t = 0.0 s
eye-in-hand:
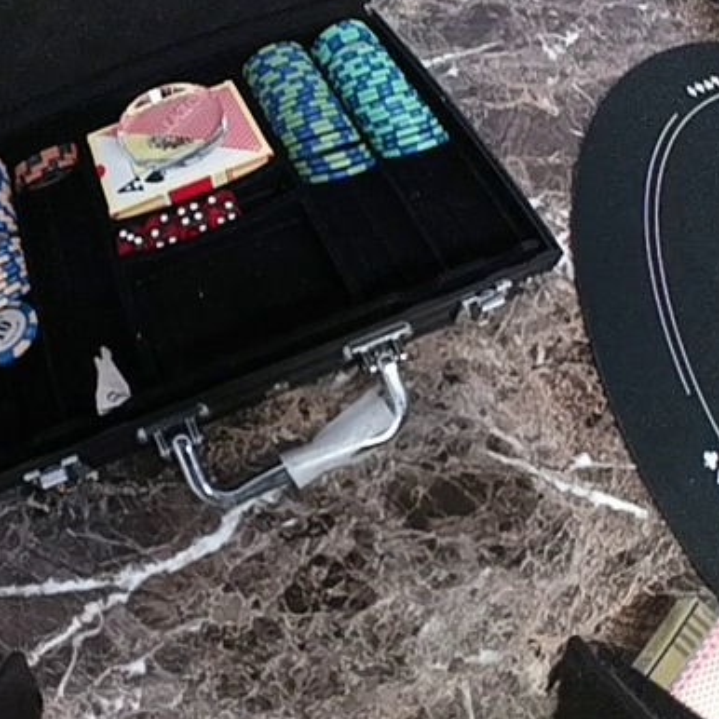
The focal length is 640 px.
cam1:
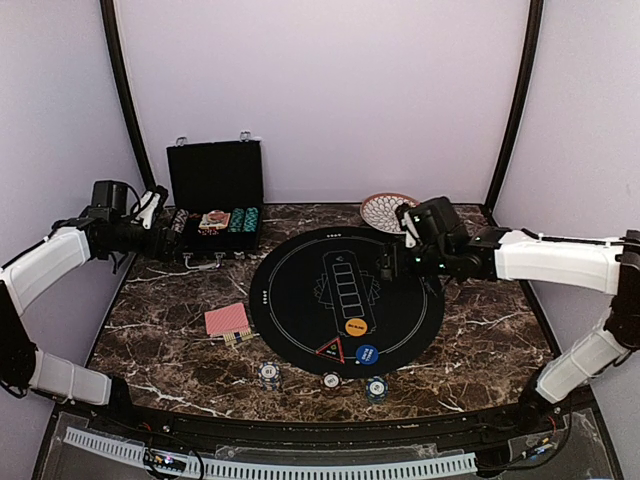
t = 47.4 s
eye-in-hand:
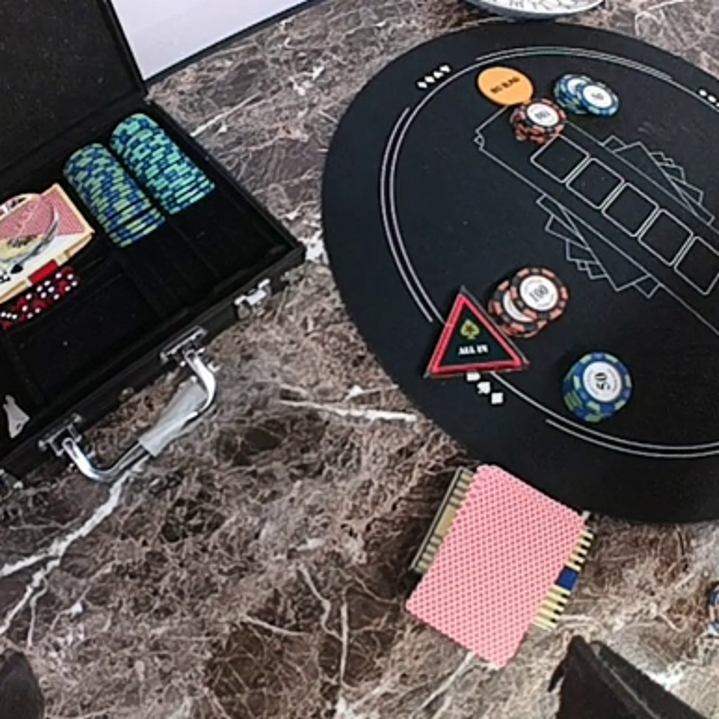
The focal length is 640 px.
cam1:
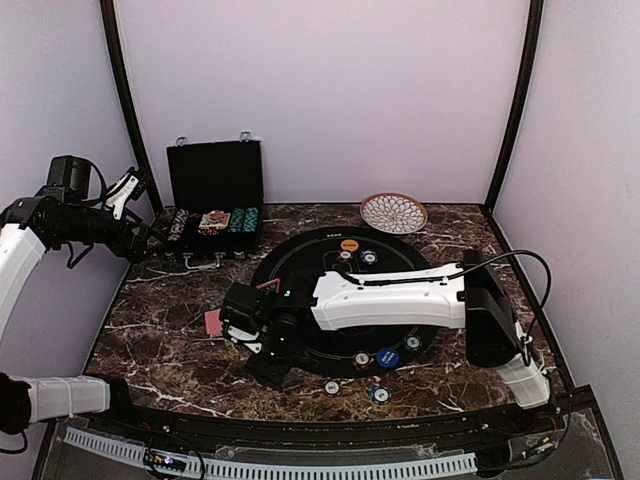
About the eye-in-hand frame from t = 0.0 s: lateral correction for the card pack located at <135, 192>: left: 8.0 cm
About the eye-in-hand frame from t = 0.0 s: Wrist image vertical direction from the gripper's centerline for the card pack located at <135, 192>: up
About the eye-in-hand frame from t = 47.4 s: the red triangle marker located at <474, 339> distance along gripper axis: 30.9 cm
